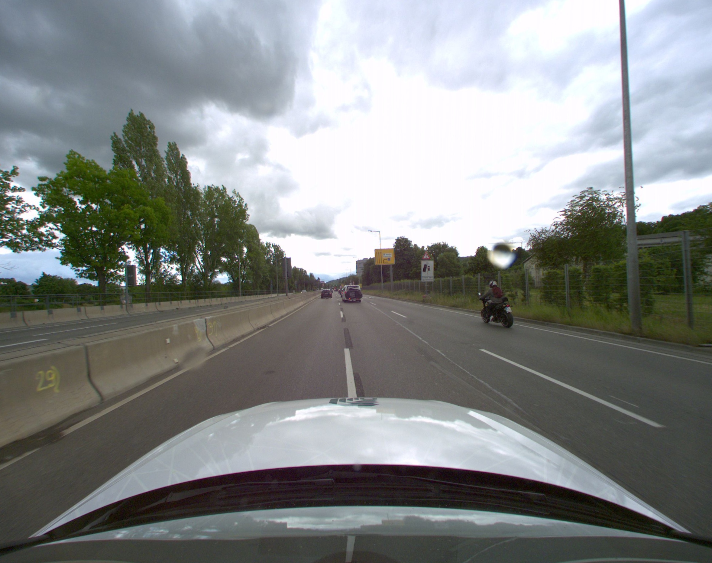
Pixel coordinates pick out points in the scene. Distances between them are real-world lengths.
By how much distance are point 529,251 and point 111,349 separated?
45703mm

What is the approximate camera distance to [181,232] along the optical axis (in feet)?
117

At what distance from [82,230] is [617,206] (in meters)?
55.5

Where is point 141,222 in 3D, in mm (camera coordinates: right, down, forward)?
(-19741, -5290, 26572)

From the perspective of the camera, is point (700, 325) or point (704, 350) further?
point (700, 325)

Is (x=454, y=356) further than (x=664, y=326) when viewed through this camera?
No

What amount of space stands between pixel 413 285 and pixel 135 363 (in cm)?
3907

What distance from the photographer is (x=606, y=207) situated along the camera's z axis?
34.7 meters

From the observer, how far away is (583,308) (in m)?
10.6

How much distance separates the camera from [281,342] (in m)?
8.45

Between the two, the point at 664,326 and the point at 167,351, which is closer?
the point at 167,351

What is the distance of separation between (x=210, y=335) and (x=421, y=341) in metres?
5.75

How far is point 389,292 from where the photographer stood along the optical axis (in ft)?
162

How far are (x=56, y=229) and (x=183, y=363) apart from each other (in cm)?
2505

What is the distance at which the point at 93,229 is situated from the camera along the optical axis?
24177 mm

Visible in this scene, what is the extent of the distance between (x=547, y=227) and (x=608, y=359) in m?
38.4

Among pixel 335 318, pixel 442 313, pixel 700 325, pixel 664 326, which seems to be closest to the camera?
pixel 664 326

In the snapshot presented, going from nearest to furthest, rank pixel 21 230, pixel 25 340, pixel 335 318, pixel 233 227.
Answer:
pixel 25 340
pixel 335 318
pixel 21 230
pixel 233 227

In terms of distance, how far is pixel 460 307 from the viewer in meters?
18.3

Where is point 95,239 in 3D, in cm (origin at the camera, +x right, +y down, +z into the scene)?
(-2487, -396, 2746)

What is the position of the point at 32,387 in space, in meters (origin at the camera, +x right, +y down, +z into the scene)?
(-3.68, 1.19, 3.23)

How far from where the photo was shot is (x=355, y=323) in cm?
1256

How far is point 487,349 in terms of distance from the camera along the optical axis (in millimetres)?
7001
